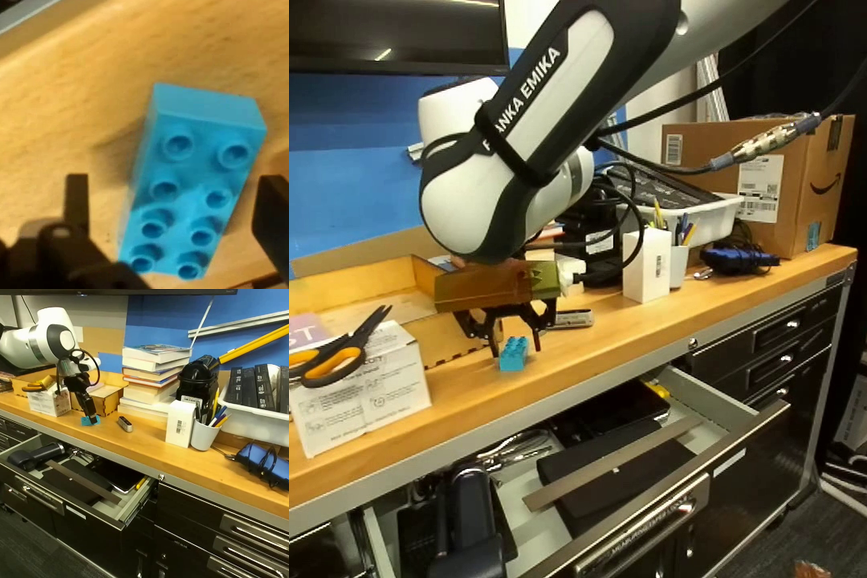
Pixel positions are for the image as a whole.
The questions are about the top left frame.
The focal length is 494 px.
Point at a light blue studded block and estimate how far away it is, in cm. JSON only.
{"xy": [193, 186], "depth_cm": 15.9}
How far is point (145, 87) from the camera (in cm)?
15.9
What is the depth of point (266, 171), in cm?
17.8
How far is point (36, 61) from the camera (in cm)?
15.5
